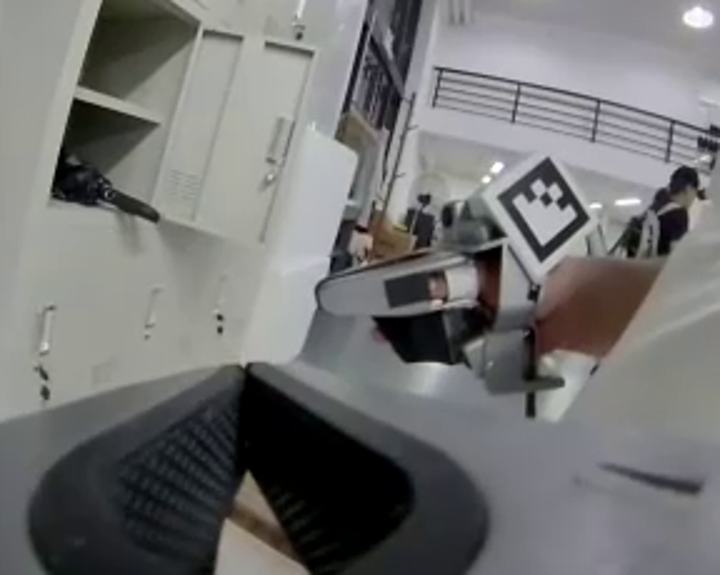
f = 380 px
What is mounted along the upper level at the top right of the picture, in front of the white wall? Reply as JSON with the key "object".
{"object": "railing"}
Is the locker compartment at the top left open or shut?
Open
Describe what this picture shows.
A tilted view past black gripper fingers shows pale metal lockers on the left, a device with a black-and-white square marker held out near an arm, and a person in a dark cap in the background below a railed upper level.
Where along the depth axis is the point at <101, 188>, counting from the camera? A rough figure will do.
The camera is 0.54 m from the point at <101, 188>.
